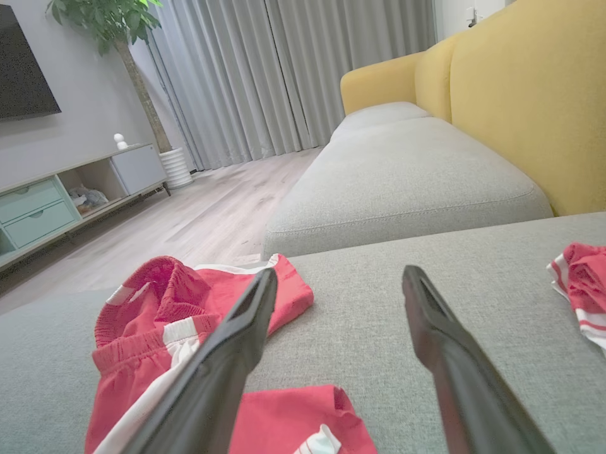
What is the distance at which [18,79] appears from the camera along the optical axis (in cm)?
218.1

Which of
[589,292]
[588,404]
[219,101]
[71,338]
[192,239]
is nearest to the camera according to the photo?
[588,404]

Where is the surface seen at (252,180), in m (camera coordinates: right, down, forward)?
(-0.431, -0.396, 2.796)

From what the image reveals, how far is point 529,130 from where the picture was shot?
60.2 centimetres

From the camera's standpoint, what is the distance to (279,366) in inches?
8.73

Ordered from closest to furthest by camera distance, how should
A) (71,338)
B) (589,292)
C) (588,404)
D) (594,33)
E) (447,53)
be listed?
1. (588,404)
2. (589,292)
3. (71,338)
4. (594,33)
5. (447,53)

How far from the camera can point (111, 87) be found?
2.995m

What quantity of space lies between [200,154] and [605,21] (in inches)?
154.89

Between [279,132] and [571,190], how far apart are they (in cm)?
338.4

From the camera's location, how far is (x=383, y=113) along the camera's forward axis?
1.930 m

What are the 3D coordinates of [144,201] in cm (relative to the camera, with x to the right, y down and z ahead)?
(-146.5, -23.1, 308.0)

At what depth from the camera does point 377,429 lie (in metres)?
0.160

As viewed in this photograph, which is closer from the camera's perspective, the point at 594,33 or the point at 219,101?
the point at 594,33

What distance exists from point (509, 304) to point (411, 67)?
258.5 centimetres

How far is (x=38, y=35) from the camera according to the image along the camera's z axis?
2446mm

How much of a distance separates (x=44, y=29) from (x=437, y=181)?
3181 mm

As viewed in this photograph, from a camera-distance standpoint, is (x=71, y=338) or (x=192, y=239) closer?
(x=71, y=338)

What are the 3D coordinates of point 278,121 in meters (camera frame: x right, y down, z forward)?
(-0.264, -1.161, 3.589)

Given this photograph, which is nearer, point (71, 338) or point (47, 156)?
point (71, 338)

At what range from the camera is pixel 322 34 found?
125.13 inches

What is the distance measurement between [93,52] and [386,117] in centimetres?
266.1

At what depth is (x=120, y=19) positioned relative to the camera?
2.802 m

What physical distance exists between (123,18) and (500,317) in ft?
11.653
